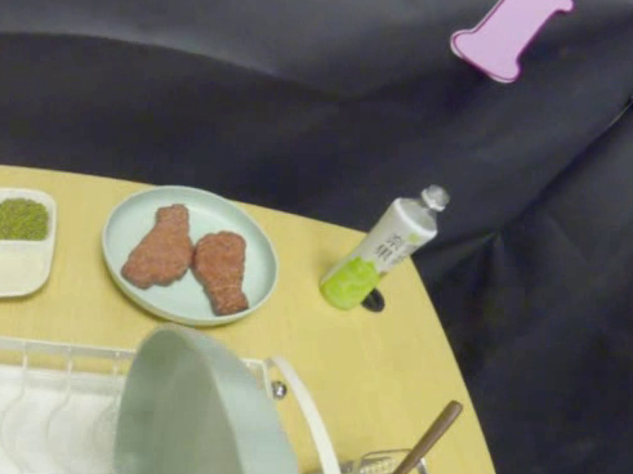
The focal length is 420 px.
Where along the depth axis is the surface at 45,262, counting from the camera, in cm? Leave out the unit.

37.0

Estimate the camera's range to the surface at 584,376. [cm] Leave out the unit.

71.0

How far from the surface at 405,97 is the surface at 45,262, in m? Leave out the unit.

0.586

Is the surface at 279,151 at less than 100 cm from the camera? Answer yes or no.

yes

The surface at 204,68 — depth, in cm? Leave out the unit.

51.7

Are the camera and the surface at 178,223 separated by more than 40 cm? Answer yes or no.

yes

